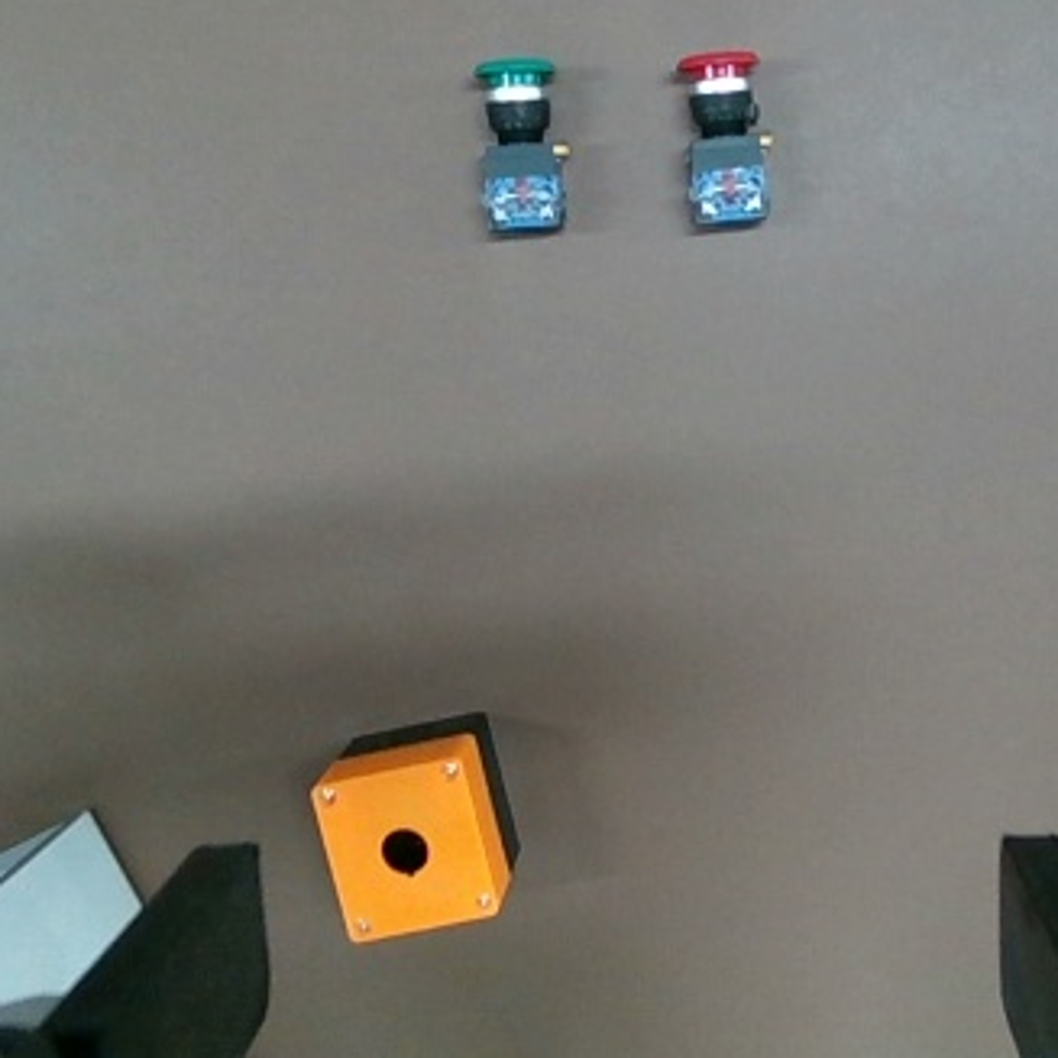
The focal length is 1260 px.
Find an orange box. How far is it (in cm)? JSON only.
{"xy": [418, 823], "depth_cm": 57.6}
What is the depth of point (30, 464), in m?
0.624
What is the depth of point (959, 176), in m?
0.602
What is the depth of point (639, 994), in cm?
65.2
